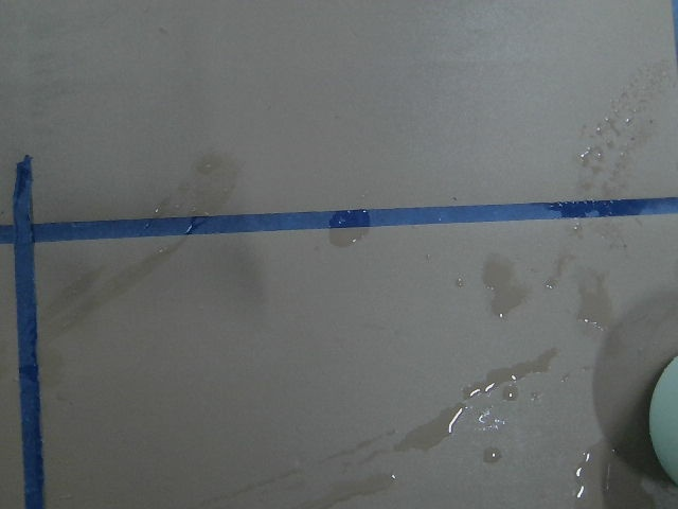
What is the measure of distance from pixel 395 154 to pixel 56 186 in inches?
7.38

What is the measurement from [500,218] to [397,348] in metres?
0.098

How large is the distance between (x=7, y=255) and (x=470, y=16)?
0.966 feet

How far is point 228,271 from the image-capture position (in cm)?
27.4

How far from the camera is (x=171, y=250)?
27.0cm

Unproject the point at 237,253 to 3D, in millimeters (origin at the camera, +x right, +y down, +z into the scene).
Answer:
(-57, -2, 275)

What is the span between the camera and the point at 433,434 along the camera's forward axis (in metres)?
0.285

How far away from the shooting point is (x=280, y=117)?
28.0cm

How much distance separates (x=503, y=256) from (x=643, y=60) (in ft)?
0.510

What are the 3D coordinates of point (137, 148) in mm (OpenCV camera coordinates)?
(-111, -59, 270)

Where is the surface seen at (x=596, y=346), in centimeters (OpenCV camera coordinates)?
(15.6, 5.4, 29.8)

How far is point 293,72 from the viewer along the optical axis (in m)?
0.282

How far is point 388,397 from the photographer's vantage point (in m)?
0.282

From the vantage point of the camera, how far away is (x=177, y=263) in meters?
0.271

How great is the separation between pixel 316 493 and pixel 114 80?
0.254 meters

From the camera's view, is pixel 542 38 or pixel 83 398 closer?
pixel 83 398

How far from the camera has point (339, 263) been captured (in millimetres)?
281

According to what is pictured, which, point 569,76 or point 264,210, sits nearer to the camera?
point 264,210

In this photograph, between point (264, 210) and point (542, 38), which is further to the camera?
point (542, 38)

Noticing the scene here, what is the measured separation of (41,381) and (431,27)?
295 millimetres

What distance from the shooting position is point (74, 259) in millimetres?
264
